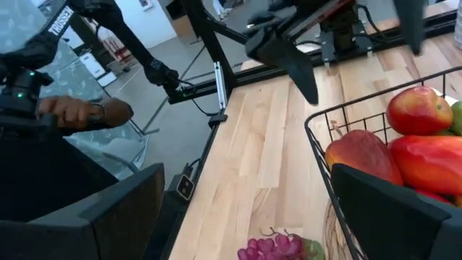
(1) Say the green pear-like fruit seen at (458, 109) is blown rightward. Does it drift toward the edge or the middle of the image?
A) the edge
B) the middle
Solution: A)
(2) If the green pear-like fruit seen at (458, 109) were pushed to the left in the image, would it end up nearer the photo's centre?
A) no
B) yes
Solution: B)
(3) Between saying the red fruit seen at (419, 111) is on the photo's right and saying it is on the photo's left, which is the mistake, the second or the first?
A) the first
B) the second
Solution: B)
